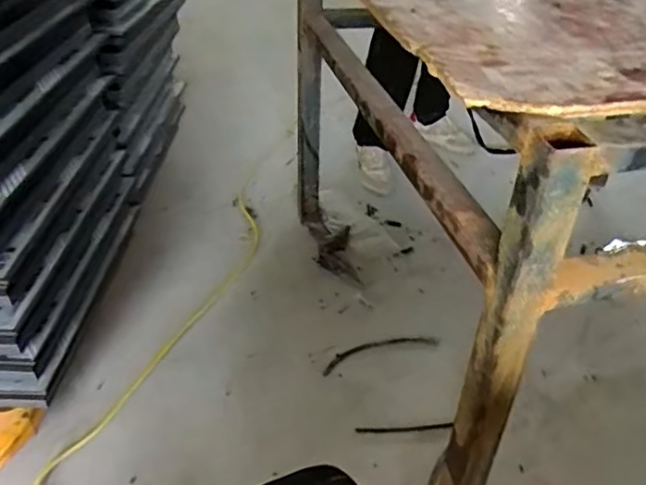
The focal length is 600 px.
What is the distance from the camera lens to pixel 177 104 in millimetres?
1638

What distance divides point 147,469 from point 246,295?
0.44m

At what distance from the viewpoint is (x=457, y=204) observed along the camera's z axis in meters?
0.73

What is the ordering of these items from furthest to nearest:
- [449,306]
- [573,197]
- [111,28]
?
[449,306]
[111,28]
[573,197]

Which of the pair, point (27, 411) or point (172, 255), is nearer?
point (27, 411)

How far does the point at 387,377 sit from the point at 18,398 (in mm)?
651

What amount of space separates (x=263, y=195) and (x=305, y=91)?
0.44 meters

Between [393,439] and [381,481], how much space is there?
0.10 meters

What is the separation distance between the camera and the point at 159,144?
1526 millimetres

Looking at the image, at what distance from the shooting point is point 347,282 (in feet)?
4.70

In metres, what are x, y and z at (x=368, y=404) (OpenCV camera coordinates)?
(0.090, 0.313, 1.162)

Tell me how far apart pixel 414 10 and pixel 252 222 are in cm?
90.8

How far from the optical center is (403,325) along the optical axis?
1311mm

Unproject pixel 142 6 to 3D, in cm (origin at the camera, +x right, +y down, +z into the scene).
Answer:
(-36.8, -48.5, 128.2)

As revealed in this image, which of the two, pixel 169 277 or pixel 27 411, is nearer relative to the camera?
pixel 27 411

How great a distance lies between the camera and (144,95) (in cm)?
139.4

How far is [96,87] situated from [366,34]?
2.340 feet

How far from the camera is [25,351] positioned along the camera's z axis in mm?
920

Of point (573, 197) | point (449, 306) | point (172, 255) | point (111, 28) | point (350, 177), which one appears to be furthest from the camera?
point (350, 177)

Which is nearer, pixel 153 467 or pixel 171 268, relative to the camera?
pixel 153 467

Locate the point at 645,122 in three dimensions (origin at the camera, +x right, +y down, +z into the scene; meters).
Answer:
(0.301, -0.112, 0.543)

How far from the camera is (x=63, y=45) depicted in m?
1.02

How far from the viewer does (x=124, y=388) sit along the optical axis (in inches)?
45.93
